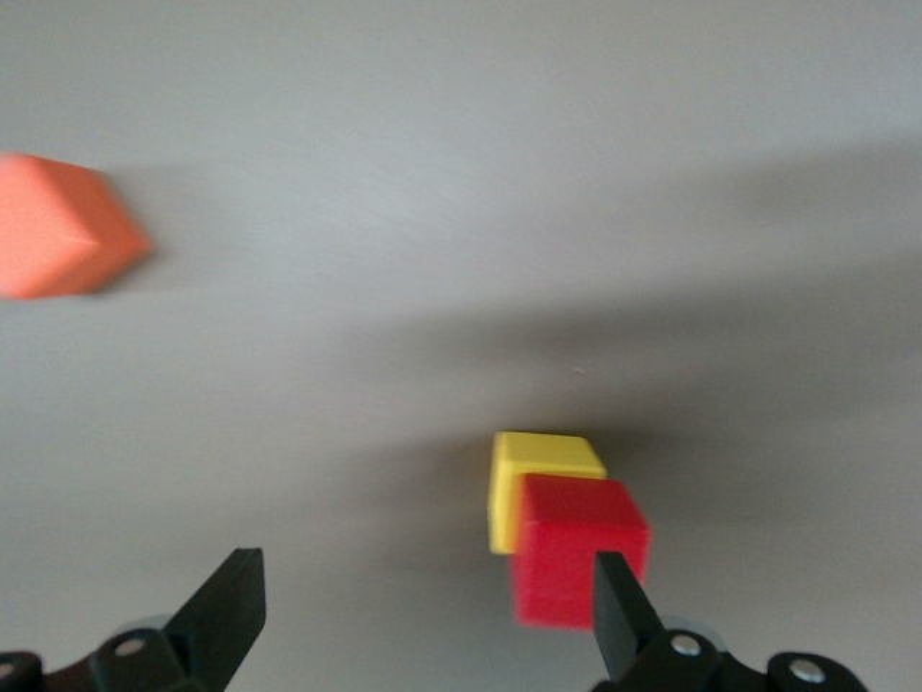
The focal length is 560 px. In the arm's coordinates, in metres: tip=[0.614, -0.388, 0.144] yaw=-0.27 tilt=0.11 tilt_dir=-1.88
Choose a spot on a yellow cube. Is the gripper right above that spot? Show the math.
Yellow cube: pixel (545, 459)
Going straight down, the gripper lands at: (447, 416)
Gap right in the image ≈ 0.047 m
Gap up in the image ≈ -0.007 m
Image right, in the arm's axes = (cos(yaw), sin(yaw)) = (cos(-0.27), sin(-0.27)) = (0.964, -0.267)
Image up, in the arm's axes = (-sin(yaw), cos(yaw)) = (0.267, 0.964)
Move = gap right · image right + gap up · image up = 0.047 · (0.964, -0.267) + (-0.007) · (0.267, 0.964) = (0.043, -0.019) m
Goal = tip + move = (0.614, -0.388) + (0.043, -0.019) = (0.657, -0.407) m
Length of the move = √(0.043² + (-0.019)²) = 0.047 m
Lined up (within 0.02 m)? 0.047 ≥ 0.02, so no
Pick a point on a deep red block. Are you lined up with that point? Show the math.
Deep red block: pixel (579, 567)
Going straight down, the gripper lands at: (447, 416)
Gap right in the image ≈ 0.051 m
Gap up in the image ≈ -0.024 m
Image right, in the arm's axes = (cos(yaw), sin(yaw)) = (cos(-0.27), sin(-0.27)) = (0.964, -0.267)
Image up, in the arm's axes = (-sin(yaw), cos(yaw)) = (0.267, 0.964)
Move = gap right · image right + gap up · image up = 0.051 · (0.964, -0.267) + (-0.024) · (0.267, 0.964) = (0.043, -0.037) m
Goal = tip + move = (0.614, -0.388) + (0.043, -0.037) = (0.657, -0.425) m
Length of the move = √(0.043² + (-0.037)²) = 0.057 m
Lined up (within 0.02 m)? 0.057 ≥ 0.02, so no
